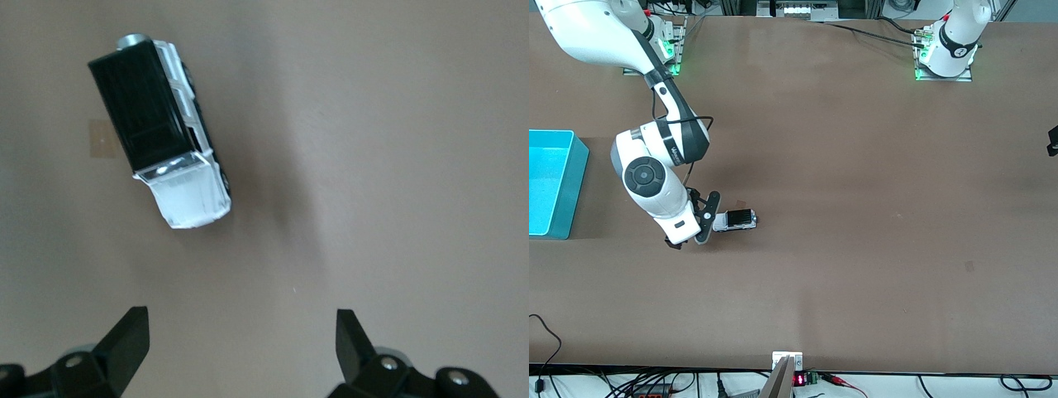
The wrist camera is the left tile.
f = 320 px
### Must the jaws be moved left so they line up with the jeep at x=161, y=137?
yes

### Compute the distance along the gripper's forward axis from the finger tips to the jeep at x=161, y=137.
That'd be 48 mm.

